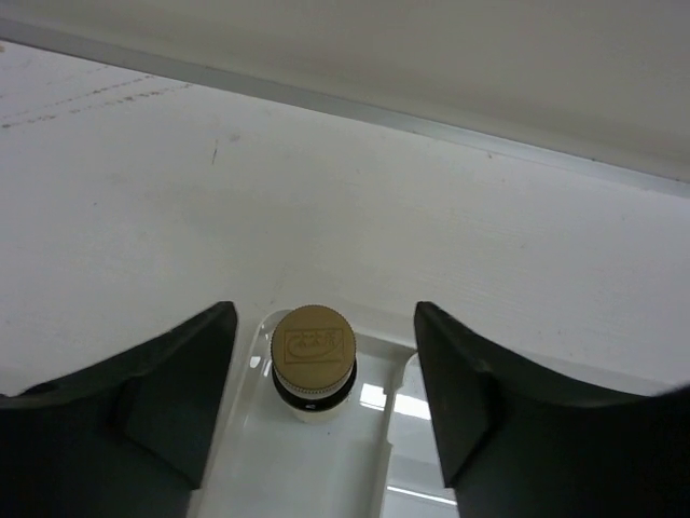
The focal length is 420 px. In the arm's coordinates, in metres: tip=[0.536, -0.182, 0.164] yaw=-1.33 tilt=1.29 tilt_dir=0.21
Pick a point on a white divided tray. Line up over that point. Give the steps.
White divided tray: pixel (368, 463)
Spot straight below the gripper: (323, 311)
Error right in the picture: about 0.036 m
Error up in the picture: about -0.053 m
Picture right, in the arm's axes = (cos(yaw), sin(yaw)) = (cos(-1.33), sin(-1.33)) = (0.238, -0.971)
Picture up, in the arm's axes = (-sin(yaw), cos(yaw)) = (0.971, 0.238)
Move = error right * picture right + error up * picture up = 0.036 * (0.238, -0.971) + (-0.053) * (0.971, 0.238) = (-0.043, -0.048) m
Goal = tip + move = (0.536, -0.182) + (-0.043, -0.048) = (0.493, -0.230) m
Length of the move = sqrt((-0.043)^2 + (-0.048)^2) = 0.064 m
Lined up before moving (within 0.02 m)? 0.064 >= 0.02, so no
